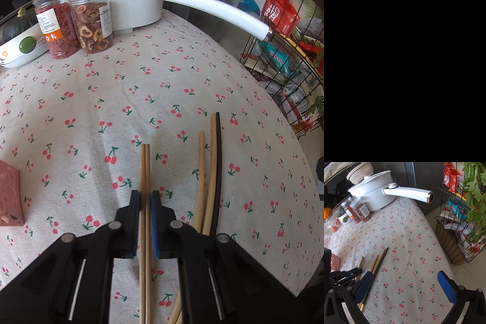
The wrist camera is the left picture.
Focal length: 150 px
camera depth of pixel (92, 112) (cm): 15.1
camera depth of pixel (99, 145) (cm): 14.1
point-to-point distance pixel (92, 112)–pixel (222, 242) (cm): 16.7
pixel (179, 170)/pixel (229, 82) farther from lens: pixel (229, 82)
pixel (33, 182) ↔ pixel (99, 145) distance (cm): 8.6
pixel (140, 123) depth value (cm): 15.5
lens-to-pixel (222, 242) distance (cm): 6.6
